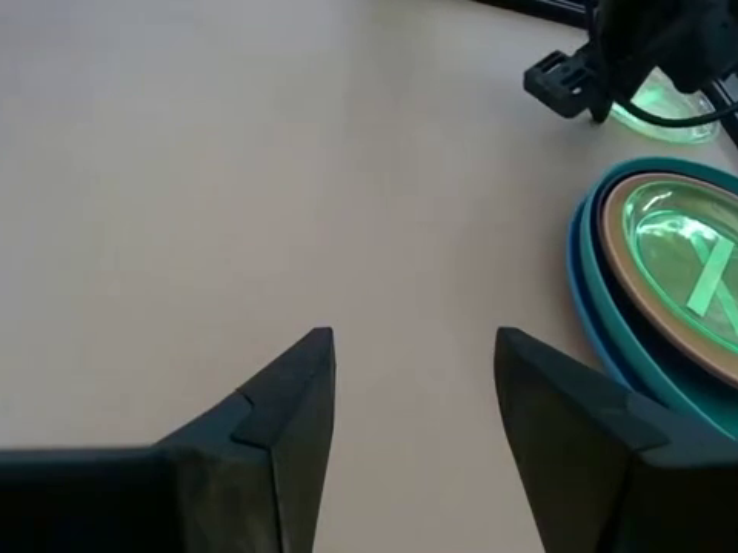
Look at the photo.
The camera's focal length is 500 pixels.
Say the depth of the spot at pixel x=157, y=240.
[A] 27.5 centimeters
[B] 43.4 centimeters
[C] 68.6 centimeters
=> [A]
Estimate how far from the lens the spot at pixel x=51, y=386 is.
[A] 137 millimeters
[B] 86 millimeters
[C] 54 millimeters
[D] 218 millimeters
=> [D]
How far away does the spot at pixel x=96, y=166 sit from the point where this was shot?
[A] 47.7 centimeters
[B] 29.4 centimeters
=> [B]
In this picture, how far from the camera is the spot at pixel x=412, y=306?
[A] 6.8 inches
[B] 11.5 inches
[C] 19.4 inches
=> [B]
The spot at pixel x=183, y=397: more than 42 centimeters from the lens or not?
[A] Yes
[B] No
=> [B]
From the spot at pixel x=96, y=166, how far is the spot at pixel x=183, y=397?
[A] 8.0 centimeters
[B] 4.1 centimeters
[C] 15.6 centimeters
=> [C]
